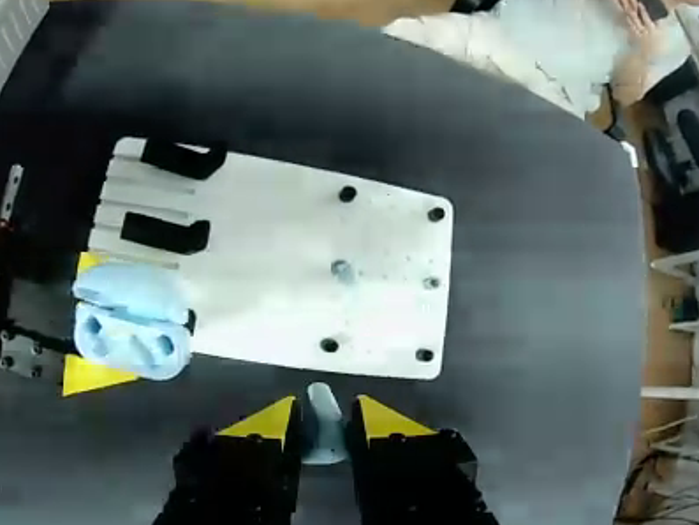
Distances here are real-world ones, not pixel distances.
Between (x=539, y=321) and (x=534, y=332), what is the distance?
1.3 centimetres

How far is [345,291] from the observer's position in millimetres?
290

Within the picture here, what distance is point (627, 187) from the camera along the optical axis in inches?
17.55

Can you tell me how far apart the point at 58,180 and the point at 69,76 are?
0.384ft

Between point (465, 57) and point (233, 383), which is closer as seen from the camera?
point (233, 383)

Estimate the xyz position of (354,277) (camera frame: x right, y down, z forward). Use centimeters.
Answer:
(0.4, 1.2, 29.3)

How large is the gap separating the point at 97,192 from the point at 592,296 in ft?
1.723

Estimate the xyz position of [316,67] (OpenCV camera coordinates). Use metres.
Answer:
(-0.031, -0.188, 0.325)

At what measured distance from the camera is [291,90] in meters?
0.314

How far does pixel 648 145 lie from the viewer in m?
1.562

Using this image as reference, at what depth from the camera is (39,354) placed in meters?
0.121

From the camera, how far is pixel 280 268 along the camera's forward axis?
0.279m

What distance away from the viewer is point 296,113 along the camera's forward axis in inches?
12.25

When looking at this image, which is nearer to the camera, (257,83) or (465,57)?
(257,83)

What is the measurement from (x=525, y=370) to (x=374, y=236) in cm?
20.6

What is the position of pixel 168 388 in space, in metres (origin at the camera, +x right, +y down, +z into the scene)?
(-0.136, 0.095, 0.246)

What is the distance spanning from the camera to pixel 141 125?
27.1 cm

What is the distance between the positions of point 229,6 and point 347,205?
10.17 inches

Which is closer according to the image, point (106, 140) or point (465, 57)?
point (106, 140)

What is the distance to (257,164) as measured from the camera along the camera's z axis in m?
0.287

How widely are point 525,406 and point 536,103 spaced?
0.364 meters
